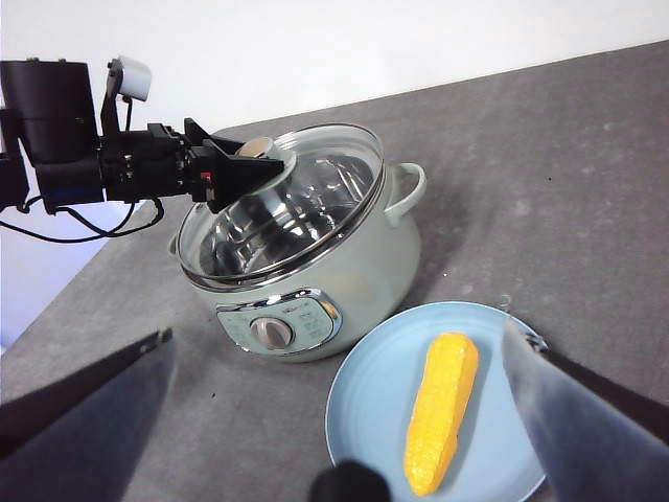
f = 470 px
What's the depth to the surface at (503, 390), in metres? ~0.395 m
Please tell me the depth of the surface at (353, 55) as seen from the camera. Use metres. ~0.860 m
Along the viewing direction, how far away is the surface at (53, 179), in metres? ~0.362 m
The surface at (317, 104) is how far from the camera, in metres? ~0.971 m
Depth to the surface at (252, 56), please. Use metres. ~0.937 m
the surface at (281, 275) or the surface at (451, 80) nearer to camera the surface at (281, 275)
